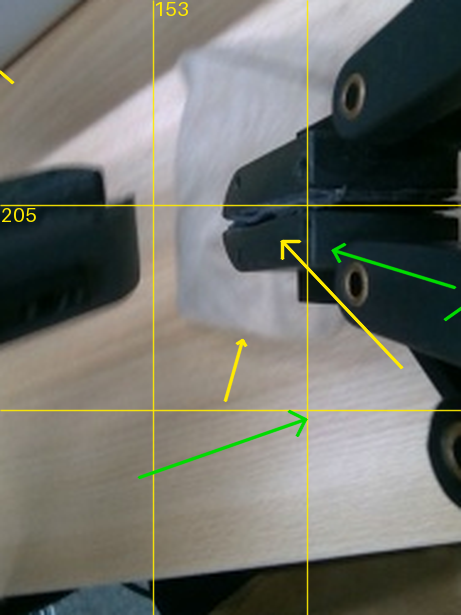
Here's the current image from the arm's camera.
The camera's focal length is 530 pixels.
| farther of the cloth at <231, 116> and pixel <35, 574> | Pixel <35, 574>. |
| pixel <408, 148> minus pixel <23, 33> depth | -0.137 m. |
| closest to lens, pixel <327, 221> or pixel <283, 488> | Pixel <327, 221>. |
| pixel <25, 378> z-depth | 0.239 m. |
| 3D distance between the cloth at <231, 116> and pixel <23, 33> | 0.097 m. |
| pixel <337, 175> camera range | 0.063 m. |
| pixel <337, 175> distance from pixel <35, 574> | 0.253 m. |
